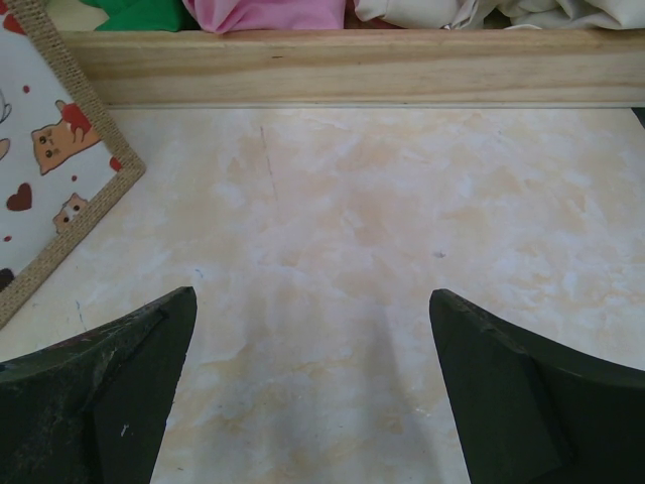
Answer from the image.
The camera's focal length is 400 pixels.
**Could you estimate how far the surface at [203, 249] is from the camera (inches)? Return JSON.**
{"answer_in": 9.2}

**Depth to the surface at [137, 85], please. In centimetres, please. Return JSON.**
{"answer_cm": 27.4}

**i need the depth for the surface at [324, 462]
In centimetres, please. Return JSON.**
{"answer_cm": 17.8}

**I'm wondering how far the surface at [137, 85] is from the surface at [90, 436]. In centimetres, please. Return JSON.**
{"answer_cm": 25.6}

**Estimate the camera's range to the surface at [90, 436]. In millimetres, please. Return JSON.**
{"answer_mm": 85}

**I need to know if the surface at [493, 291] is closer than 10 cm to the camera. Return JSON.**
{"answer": false}

